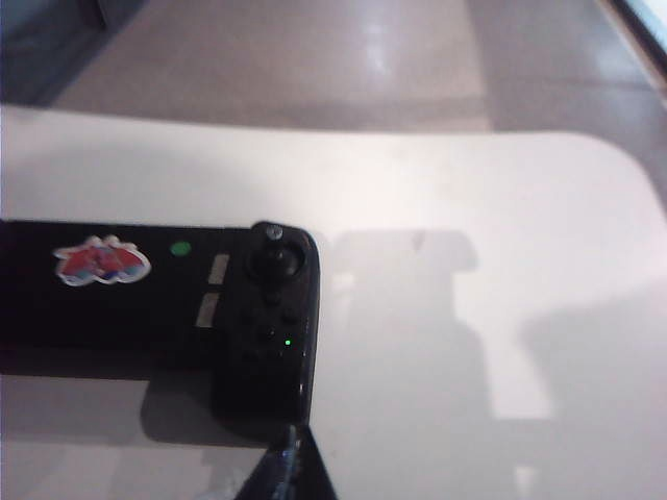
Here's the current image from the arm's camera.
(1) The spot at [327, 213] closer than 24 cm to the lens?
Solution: No.
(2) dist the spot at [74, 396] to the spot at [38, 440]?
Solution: 2.3 cm.
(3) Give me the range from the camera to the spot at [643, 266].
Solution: 28.0 cm.
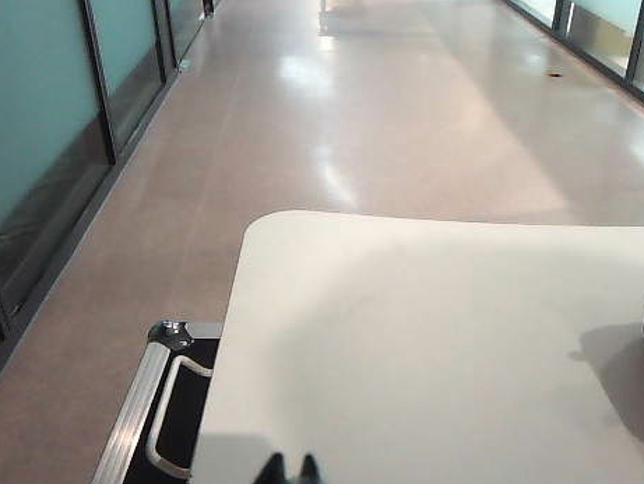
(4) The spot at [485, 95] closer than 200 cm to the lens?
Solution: No.
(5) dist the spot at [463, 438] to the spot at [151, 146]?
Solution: 234.5 cm.
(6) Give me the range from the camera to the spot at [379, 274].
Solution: 51.9 cm.
